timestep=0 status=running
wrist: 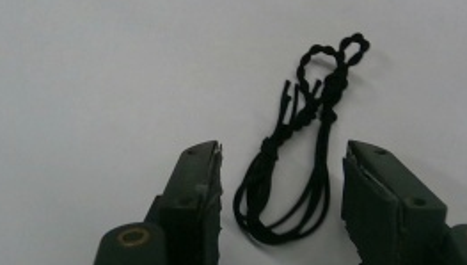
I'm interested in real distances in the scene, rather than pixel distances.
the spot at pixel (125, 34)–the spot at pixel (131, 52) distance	1 cm
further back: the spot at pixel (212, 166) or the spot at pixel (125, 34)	the spot at pixel (125, 34)
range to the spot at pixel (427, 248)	7 cm
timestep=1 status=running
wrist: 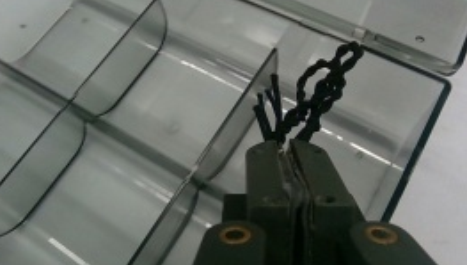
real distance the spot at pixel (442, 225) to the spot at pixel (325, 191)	9 cm
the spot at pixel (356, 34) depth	13 cm
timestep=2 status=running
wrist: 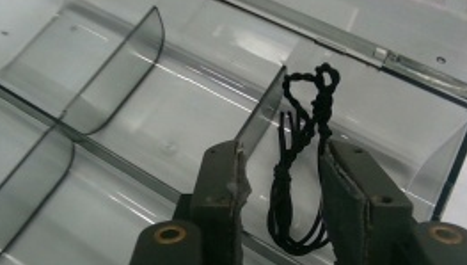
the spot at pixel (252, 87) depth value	16 cm
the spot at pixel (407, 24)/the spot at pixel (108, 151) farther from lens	the spot at pixel (407, 24)
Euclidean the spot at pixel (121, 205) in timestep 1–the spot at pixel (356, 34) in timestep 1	11 cm
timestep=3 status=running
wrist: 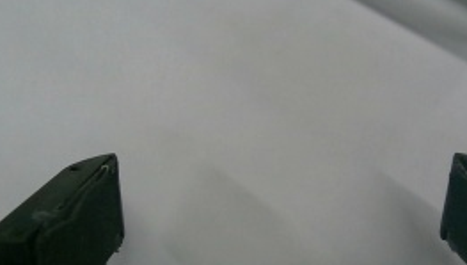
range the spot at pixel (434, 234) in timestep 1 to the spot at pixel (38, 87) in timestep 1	17 cm
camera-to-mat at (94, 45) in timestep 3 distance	15 cm
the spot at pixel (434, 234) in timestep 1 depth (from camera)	14 cm
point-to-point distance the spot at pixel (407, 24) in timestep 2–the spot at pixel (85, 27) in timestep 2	15 cm
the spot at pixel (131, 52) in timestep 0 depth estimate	15 cm
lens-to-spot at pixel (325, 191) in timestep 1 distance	8 cm
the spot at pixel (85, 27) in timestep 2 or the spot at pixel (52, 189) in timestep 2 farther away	the spot at pixel (85, 27) in timestep 2
